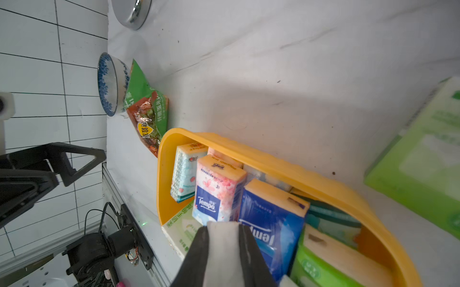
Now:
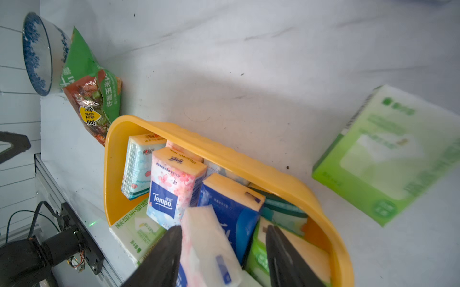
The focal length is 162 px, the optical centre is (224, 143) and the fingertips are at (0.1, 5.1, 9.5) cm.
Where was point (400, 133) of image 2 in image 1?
out of view
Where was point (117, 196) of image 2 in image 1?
[167, 199]
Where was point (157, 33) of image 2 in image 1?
[197, 54]
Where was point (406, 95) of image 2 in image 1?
out of view
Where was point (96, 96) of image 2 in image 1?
[150, 113]
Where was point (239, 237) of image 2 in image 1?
[284, 242]
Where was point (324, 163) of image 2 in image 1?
[378, 168]
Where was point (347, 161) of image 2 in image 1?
[408, 165]
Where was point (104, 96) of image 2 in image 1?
[155, 113]
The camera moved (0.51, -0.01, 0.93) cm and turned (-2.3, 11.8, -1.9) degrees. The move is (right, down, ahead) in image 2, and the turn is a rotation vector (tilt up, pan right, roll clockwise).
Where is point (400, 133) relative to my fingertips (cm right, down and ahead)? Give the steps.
Match in image 1: out of view, so can't triangulate
Depth ≈ 9.6 cm
Right of the camera = (x - centre x) · depth / focal length = (400 - 224) · 9.6 / 162 = 10.4 cm
Down from the camera = (y - centre y) · depth / focal length = (133 - 143) · 9.6 / 162 = -0.6 cm
Offset = (right, down, depth) - fingertips = (10.4, -0.6, 9.6) - (0.1, 5.1, 9.5) = (10.3, -5.7, 0.1) cm
Would the fingertips close on that exact spot? no
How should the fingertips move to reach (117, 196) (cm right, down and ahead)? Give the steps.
Match in image 1: (167, 199)
Lens distortion: small
Without the rotation = (167, 199) rotated by (2.3, -11.8, 1.9) degrees = (125, 194)
Disparity in x = 125 - 117 = 8 px, too small to triangulate
Depth ≈ 21.2 cm
Right of the camera ≈ -14.1 cm
Down from the camera ≈ 6.5 cm
Offset = (right, down, depth) - fingertips = (-14.1, 6.5, 21.2) - (0.1, 5.1, 9.5) = (-14.2, 1.4, 11.7) cm
Would the fingertips close on that exact spot? no
